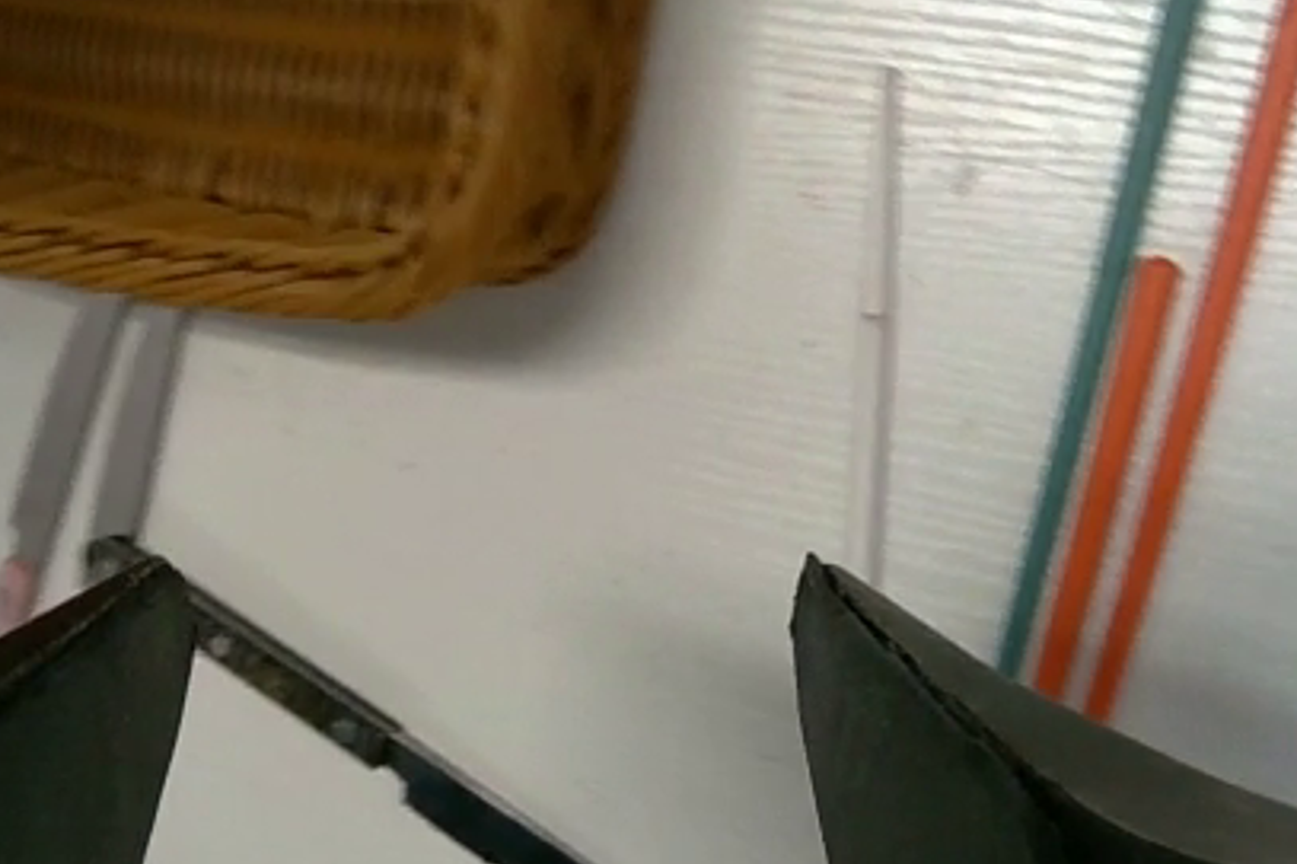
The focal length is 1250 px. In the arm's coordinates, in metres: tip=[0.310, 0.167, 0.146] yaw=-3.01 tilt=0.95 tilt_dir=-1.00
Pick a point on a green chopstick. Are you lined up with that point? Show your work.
Green chopstick: pixel (1148, 148)
Spot straight below the gripper: (835, 499)
Error right in the picture ≈ 0.059 m
Error up in the picture ≈ 0.069 m
Picture right, in the arm's axes = (cos(yaw), sin(yaw)) = (cos(-3.01), sin(-3.01)) = (-0.991, -0.131)
Picture up, in the arm's axes = (-sin(yaw), cos(yaw)) = (0.131, -0.991)
Move = error right × picture right + error up × picture up = 0.059 × (-0.991, -0.131) + 0.069 × (0.131, -0.991) = (-0.049, -0.076) m
New position = tip + move = (0.310, 0.167) + (-0.049, -0.076) = (0.261, 0.091) m
Distance to move = √((-0.049)² + (-0.076)²) = 0.090 m
Lined up (within 0.02 m)? 0.090 ≥ 0.02, so no
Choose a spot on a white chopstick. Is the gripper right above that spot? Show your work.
White chopstick: pixel (877, 403)
Spot straight below the gripper: (835, 499)
Error right in the picture ≈ 0.009 m
Error up in the picture ≈ 0.021 m
Picture right, in the arm's axes = (cos(yaw), sin(yaw)) = (cos(-3.01), sin(-3.01)) = (-0.991, -0.131)
Picture up, in the arm's axes = (-sin(yaw), cos(yaw)) = (0.131, -0.991)
Move = error right × picture right + error up × picture up = 0.009 × (-0.991, -0.131) + 0.021 × (0.131, -0.991) = (-0.006, -0.022) m
New position = tip + move = (0.310, 0.167) + (-0.006, -0.022) = (0.304, 0.145) m
Distance to move = √((-0.006)² + (-0.022)²) = 0.023 m
Lined up (within 0.02 m)? 0.023 ≥ 0.02, so no
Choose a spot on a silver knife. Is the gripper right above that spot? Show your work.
Silver knife: pixel (482, 833)
Spot straight below the gripper: (835, 499)
Error right in the picture ≈ -0.091 m
Error up in the picture ≈ -0.091 m
Picture right, in the arm's axes = (cos(yaw), sin(yaw)) = (cos(-3.01), sin(-3.01)) = (-0.991, -0.131)
Picture up, in the arm's axes = (-sin(yaw), cos(yaw)) = (0.131, -0.991)
Move = error right × picture right + error up × picture up = -0.091 × (-0.991, -0.131) + (-0.091) × (0.131, -0.991) = (0.078, 0.102) m
New position = tip + move = (0.310, 0.167) + (0.078, 0.102) = (0.388, 0.269) m
Distance to move = √(0.078² + 0.102²) = 0.128 m
Lined up (within 0.02 m)? 0.128 ≥ 0.02, so no
